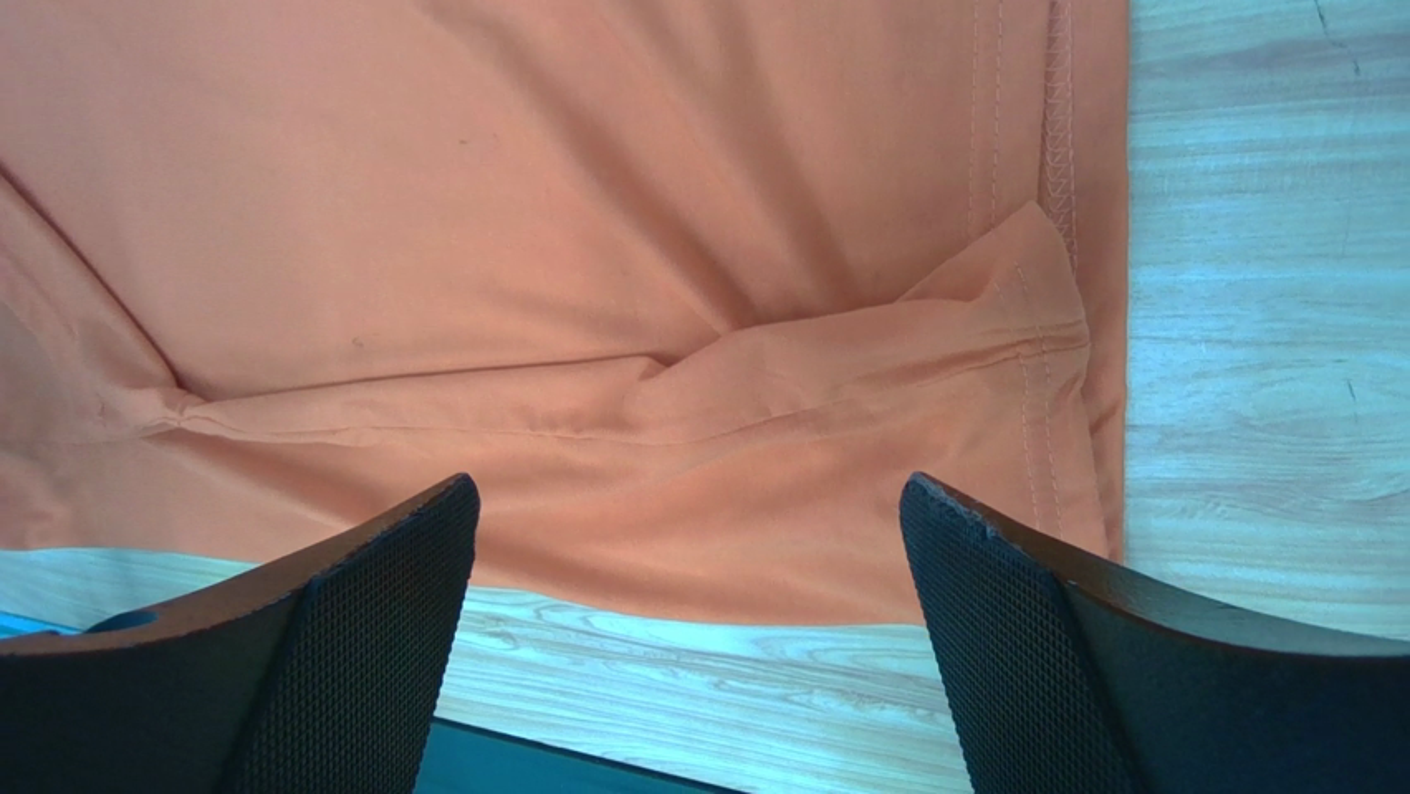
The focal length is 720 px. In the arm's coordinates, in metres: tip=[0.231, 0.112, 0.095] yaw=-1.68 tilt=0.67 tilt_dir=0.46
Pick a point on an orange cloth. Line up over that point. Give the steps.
Orange cloth: pixel (662, 260)
Where the gripper would land: (802, 365)
Offset right in the image: about -0.049 m
Offset up in the image: about 0.030 m
Image right, in the arm's axes = (cos(yaw), sin(yaw)) = (cos(-1.68), sin(-1.68)) = (-0.109, -0.994)
Image up, in the arm's axes = (-sin(yaw), cos(yaw)) = (0.994, -0.109)
Move = offset right * image right + offset up * image up = -0.049 * (-0.109, -0.994) + 0.030 * (0.994, -0.109) = (0.035, 0.045) m
New position = tip + move = (0.231, 0.112) + (0.035, 0.045) = (0.266, 0.157) m
Length of the move = sqrt(0.035^2 + 0.045^2) = 0.057 m
Lined up before the move (within 0.02 m)? 0.057 >= 0.02, so no
